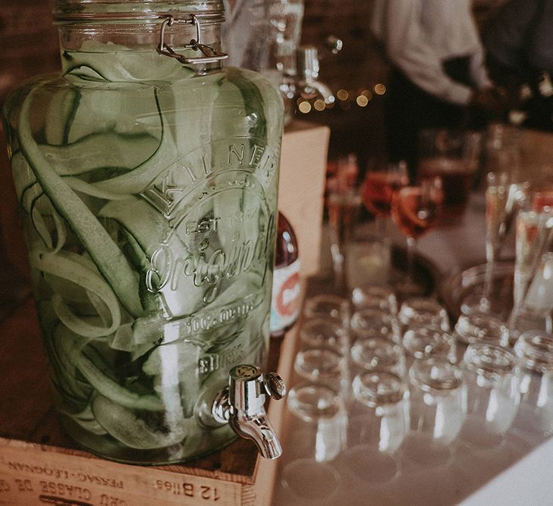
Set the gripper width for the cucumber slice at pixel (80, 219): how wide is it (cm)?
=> Close to 2 centimetres.
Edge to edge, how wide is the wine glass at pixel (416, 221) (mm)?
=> About 66 millimetres across.
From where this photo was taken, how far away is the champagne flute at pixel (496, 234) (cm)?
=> Approximately 116 centimetres.
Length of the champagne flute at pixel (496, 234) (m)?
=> Best guess, 0.20 metres.
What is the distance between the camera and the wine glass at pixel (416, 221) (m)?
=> I'd say 1.25 metres.
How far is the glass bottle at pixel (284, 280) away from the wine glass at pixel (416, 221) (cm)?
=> About 36 centimetres apart.
